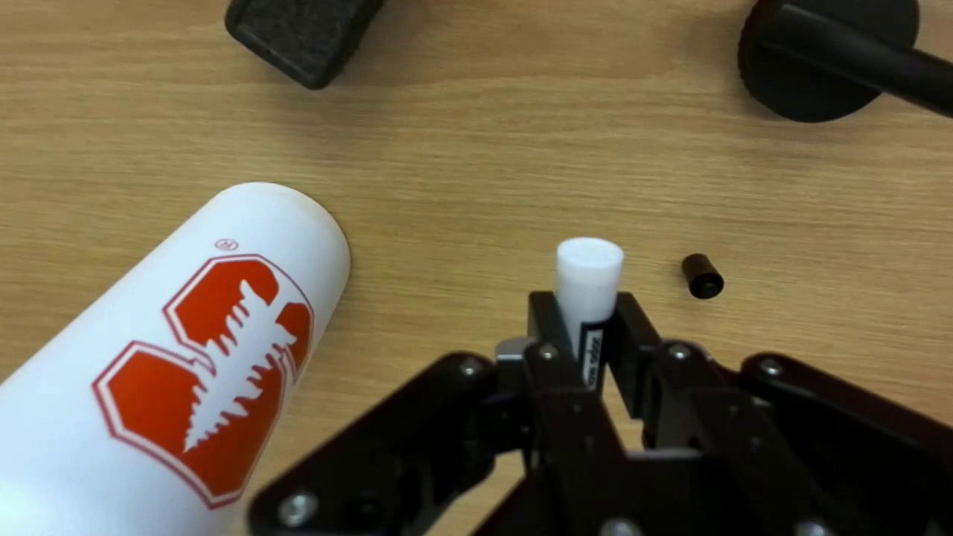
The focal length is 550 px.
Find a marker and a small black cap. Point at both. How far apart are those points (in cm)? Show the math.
Marker: at (589, 280), depth ≈ 14.9 cm
Small black cap: at (701, 275), depth ≈ 29.5 cm
Difference across the image ≈ 9.0 cm
Depth difference = 29.5 − 14.9 = 14.6 cm
Straight-line distance = √(difference across the image² + depth difference²) = √(9.0² + 14.6²) = 17.2 cm
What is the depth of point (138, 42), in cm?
26.5
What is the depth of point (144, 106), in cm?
28.1
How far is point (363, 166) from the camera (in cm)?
29.3
